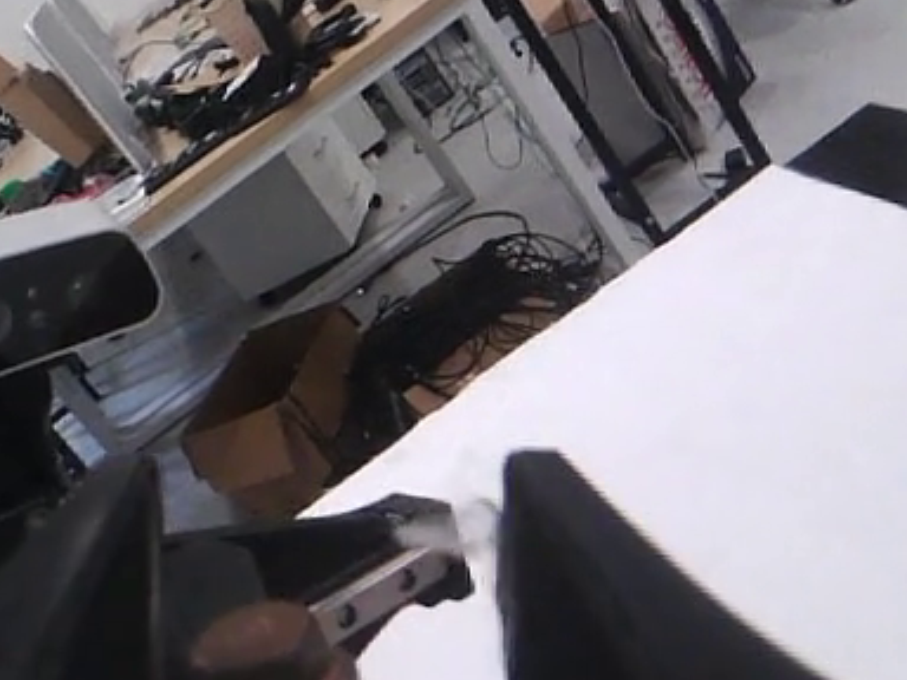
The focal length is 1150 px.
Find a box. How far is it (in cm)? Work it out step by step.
Pixel: (260, 435)
Opposite edges: (230, 497), (345, 313)
Span in pixels = √((345 − 230)² + (497 − 313)²) = 217 px
True span ≈ 42.6 cm
Depth = focal length × true span ÷ span in pixels = 1150 × 42.6 ÷ 217 = 225.8 cm
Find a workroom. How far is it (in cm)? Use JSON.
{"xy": [327, 265], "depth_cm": 331.8}
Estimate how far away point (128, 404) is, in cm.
335.0
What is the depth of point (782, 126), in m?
2.41
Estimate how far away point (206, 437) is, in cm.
217.5
